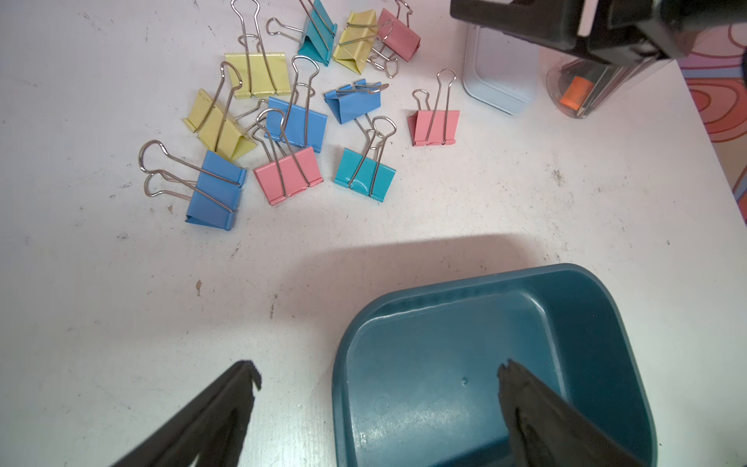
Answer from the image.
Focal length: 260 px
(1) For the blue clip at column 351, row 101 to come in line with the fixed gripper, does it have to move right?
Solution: yes
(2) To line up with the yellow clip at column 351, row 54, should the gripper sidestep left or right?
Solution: left
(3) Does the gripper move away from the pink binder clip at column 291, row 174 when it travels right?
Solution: yes
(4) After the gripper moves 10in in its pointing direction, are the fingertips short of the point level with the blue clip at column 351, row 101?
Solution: no
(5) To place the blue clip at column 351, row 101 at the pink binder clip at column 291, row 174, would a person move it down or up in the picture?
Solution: down
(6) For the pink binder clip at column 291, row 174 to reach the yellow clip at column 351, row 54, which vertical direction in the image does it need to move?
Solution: up
